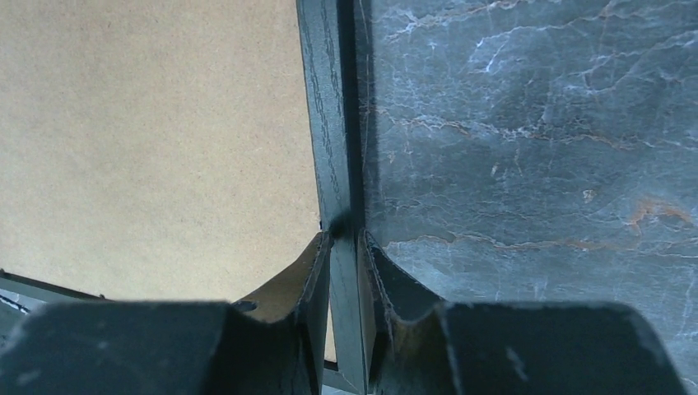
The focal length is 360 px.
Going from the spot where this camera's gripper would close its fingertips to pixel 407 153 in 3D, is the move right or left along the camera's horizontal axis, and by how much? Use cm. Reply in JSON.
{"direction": "right", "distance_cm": 2.5}

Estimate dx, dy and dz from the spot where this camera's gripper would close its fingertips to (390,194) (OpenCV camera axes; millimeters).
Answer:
(20, -19, 3)

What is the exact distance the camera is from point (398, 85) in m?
0.133

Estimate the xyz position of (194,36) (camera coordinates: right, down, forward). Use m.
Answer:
(-0.063, -0.067, 0.146)

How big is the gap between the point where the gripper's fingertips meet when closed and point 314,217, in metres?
0.020

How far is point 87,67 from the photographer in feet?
0.574

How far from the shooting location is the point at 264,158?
0.519 feet

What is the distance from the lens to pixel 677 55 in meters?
0.102

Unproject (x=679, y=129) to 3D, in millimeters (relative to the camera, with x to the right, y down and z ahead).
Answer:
(102, -21, 109)

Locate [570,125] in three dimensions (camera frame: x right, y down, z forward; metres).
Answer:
(0.075, -0.025, 0.118)

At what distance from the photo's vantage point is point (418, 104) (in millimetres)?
133

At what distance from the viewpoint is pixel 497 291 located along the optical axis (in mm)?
154

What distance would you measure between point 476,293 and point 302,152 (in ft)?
0.324

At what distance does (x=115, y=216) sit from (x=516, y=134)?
224mm

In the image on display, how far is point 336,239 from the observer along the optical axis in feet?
0.523

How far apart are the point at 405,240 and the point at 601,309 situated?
127 millimetres

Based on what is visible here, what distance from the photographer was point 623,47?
105 millimetres

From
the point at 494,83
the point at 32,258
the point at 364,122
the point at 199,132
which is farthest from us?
the point at 32,258

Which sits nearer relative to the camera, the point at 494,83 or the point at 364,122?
the point at 494,83

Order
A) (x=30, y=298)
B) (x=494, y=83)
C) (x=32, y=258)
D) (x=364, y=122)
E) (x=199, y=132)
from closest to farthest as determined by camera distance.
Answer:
(x=494, y=83) → (x=364, y=122) → (x=199, y=132) → (x=32, y=258) → (x=30, y=298)

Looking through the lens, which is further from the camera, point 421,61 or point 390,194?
point 390,194

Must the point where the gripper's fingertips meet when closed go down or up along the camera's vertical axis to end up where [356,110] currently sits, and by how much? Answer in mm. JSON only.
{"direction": "up", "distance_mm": 52}

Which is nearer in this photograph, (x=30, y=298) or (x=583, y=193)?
(x=583, y=193)

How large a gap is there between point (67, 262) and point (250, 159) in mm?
202

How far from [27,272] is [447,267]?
1.116 ft

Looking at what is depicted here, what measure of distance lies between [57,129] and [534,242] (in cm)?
25.6

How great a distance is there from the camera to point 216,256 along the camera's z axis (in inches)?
7.81
